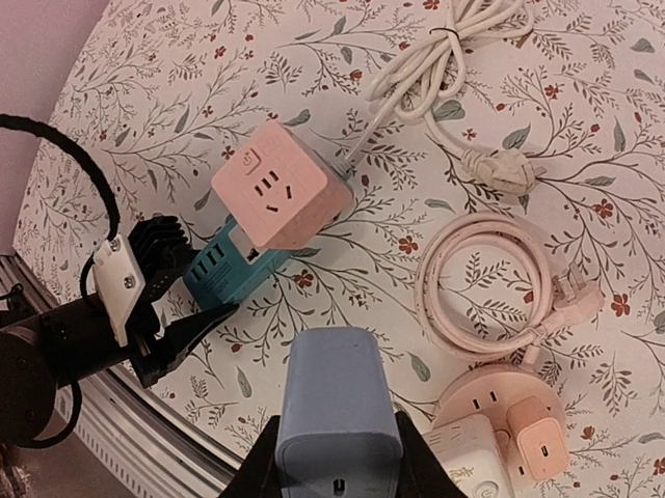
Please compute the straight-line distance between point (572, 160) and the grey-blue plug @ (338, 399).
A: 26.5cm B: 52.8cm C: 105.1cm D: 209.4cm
A
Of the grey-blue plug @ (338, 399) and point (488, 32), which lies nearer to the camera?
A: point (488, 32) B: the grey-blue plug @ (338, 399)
B
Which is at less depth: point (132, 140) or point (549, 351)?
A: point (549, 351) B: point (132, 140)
A
